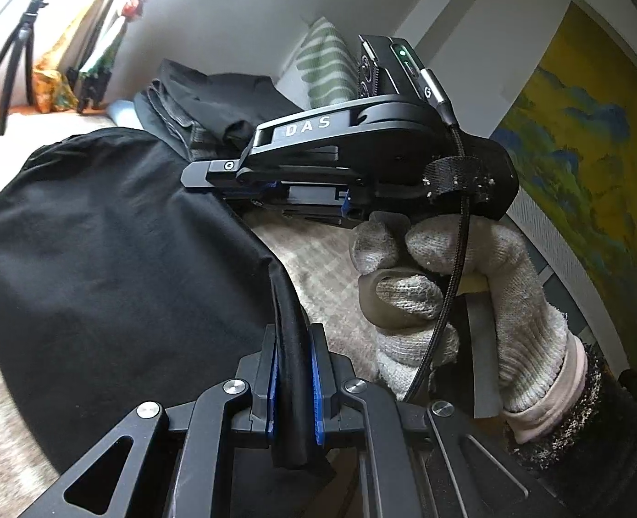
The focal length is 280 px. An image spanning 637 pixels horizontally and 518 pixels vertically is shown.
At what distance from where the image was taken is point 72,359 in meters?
0.09

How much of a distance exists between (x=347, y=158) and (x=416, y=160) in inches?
0.94

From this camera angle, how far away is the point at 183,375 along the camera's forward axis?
122 mm

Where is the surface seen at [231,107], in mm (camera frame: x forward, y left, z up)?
(293, 101, 184)

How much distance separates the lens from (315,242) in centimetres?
37.1

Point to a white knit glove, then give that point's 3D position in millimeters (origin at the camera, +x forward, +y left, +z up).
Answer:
(409,292), at (108, -36, -13)

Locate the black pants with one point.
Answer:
(117, 253)

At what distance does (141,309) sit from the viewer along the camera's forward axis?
0.13 meters

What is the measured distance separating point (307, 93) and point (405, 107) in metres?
0.70

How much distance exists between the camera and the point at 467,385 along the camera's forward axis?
105 mm

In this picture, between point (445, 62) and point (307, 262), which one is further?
point (445, 62)

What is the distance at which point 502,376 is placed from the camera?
0.10 m

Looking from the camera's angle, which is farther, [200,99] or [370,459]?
[200,99]

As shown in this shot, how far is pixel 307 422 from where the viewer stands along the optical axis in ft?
0.25

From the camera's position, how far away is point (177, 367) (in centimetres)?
12.3

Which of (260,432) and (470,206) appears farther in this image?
(470,206)

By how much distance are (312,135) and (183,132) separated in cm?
26.6

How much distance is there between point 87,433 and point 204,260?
0.371 ft

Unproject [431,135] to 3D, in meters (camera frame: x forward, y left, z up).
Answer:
(0.078, -0.036, 0.039)
